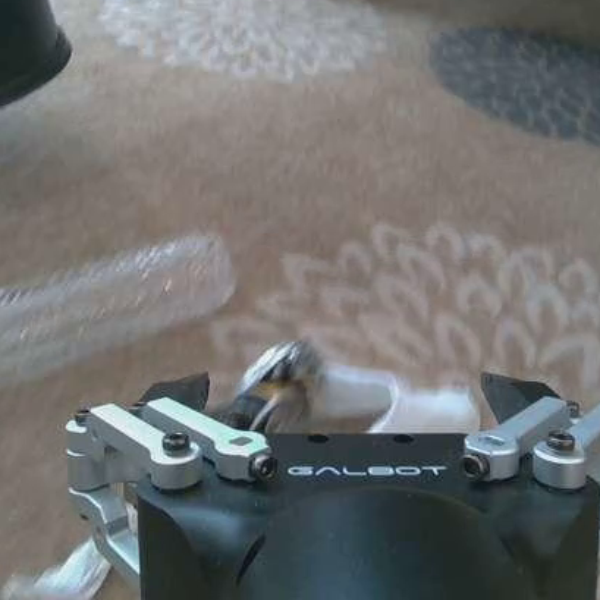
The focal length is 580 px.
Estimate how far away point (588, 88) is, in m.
0.831
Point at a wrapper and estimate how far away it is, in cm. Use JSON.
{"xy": [283, 377], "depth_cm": 34.5}
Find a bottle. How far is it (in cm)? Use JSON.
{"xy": [78, 314], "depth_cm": 38.0}
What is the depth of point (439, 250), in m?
0.533
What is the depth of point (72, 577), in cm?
30.0
